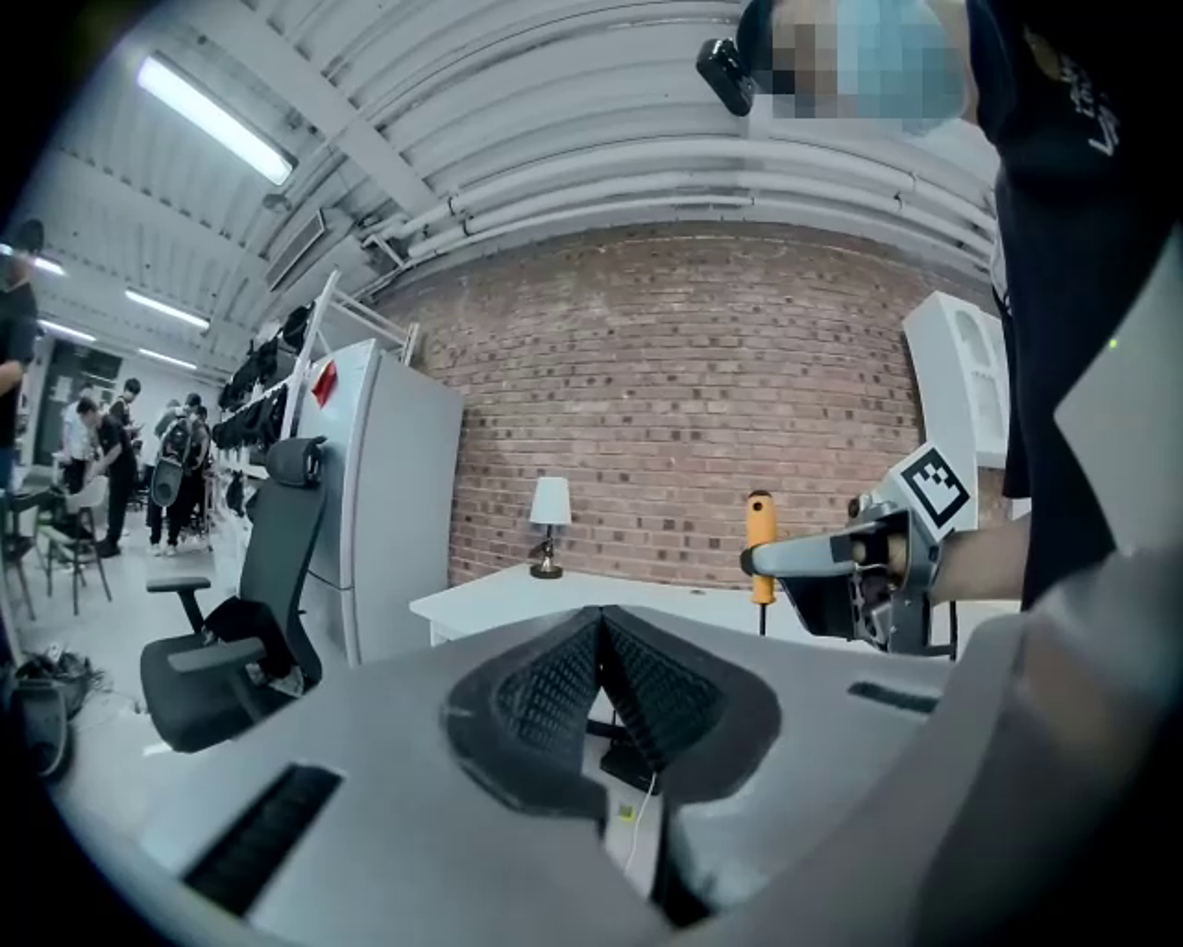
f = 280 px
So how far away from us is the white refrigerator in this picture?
Approximately 89.8 centimetres.
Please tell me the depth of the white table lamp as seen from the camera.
Approximately 104.0 centimetres.
